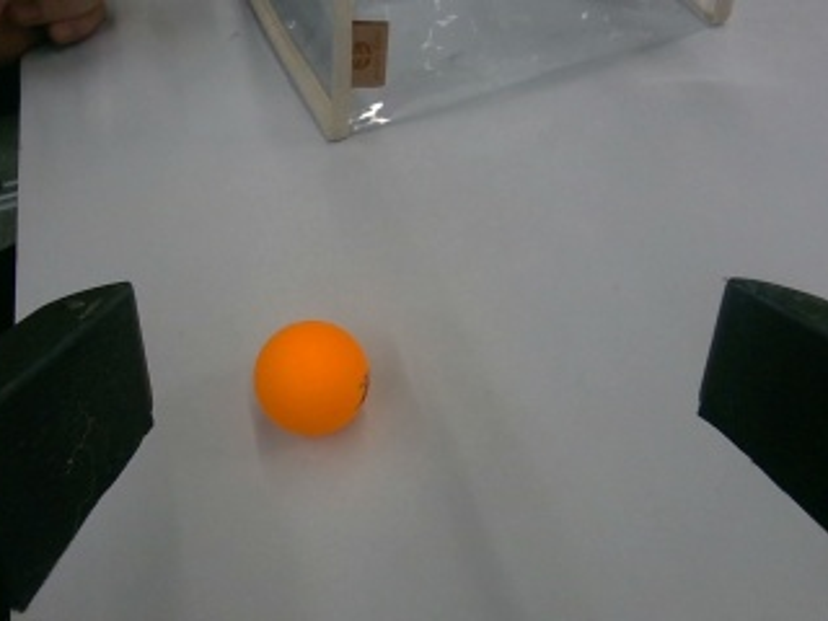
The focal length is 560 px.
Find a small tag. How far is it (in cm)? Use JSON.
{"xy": [368, 32], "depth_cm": 25.7}
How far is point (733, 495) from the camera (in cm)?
18.9
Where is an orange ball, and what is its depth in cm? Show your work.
Position in the image: (311, 379)
Endpoints: (254, 379), (368, 379)
Apparent size = 368 - 254 = 114 px
True size: about 3.9 cm
Distance from the camera = focal length * true size / apparent size = 560 * 3.9 / 114 = 19.2 cm
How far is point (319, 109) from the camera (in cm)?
30.1
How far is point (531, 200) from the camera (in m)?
0.266
